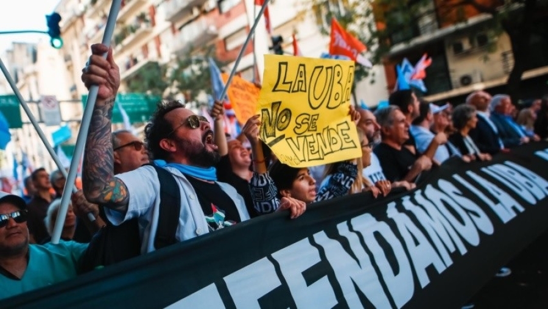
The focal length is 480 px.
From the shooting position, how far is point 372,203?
2887 millimetres

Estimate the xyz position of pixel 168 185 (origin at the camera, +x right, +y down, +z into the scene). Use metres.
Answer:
(-0.43, 0.13, 1.94)

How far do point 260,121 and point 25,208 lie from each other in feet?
3.71

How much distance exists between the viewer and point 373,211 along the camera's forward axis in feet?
9.40

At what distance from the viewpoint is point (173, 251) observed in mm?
1790

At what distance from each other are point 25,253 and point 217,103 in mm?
1818

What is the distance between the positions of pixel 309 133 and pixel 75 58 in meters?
48.7

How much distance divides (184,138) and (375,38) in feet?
45.5

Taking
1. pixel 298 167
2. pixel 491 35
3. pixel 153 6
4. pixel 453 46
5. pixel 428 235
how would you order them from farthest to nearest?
1. pixel 153 6
2. pixel 453 46
3. pixel 491 35
4. pixel 428 235
5. pixel 298 167

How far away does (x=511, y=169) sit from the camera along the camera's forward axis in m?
4.60

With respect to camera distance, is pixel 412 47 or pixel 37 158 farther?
pixel 37 158

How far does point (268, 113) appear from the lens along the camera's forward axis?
8.18 ft

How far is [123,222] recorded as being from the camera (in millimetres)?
1935

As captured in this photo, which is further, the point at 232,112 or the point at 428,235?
the point at 232,112

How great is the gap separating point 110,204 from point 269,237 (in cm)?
74

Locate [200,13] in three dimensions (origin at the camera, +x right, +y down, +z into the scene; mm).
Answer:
(-4882, -9360, 31812)

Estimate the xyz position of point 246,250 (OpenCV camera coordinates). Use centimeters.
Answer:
(-12, 41, 203)

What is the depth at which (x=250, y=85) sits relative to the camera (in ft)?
16.1

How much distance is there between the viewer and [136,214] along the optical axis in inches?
72.4

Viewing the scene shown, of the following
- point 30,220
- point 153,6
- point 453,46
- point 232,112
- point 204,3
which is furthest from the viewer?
point 153,6

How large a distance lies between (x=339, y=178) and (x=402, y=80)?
11.0ft

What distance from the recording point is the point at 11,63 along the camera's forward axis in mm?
54375

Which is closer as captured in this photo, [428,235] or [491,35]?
[428,235]
